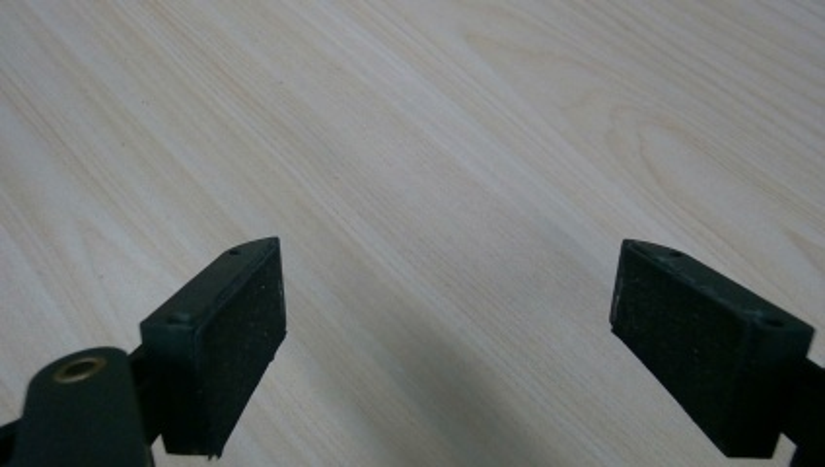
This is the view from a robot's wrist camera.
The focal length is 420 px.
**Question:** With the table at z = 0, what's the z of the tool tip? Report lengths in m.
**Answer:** about 0.044 m

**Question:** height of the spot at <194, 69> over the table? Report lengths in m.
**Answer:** about 0.000 m

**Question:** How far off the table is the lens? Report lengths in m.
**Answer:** about 0.153 m

